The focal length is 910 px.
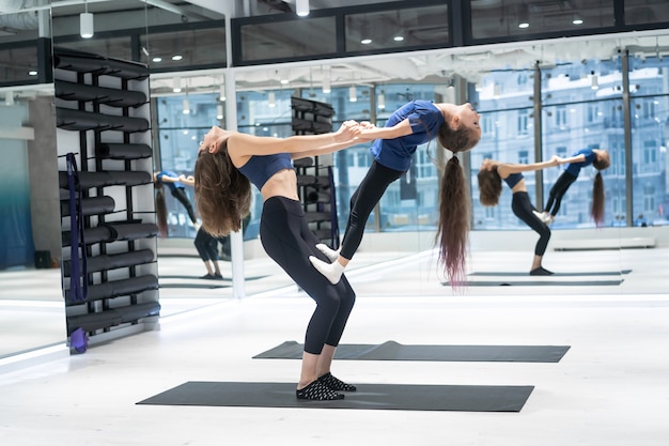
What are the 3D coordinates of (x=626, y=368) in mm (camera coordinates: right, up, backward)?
(1707, -849, -5320)

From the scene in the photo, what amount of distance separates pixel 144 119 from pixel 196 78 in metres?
1.25

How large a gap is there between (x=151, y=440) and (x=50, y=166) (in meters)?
2.77

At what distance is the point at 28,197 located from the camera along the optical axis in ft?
20.0

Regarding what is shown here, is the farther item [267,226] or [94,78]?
[94,78]

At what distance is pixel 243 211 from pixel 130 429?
1315 millimetres

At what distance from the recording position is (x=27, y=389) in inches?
214

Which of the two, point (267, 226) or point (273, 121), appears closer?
point (267, 226)

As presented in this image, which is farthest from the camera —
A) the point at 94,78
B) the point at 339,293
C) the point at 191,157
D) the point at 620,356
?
the point at 191,157

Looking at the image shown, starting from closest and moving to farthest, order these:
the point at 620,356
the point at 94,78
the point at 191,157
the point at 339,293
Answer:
the point at 339,293 < the point at 620,356 < the point at 94,78 < the point at 191,157

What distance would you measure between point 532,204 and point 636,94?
1.36 metres

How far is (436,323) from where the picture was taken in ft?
24.8

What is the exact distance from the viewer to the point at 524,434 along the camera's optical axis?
393 centimetres

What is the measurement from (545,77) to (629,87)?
0.76 meters

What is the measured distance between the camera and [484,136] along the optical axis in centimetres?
875

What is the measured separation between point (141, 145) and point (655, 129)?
181 inches

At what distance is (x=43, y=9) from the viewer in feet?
20.0

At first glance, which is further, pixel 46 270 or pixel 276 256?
pixel 46 270

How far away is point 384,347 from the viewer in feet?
20.9

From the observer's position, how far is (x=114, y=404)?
490cm

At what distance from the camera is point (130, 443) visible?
4.08 metres

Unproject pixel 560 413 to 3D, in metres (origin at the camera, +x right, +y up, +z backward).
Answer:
(1.07, -0.90, -4.30)

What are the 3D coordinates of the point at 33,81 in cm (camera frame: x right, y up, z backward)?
(-201, 94, -608)
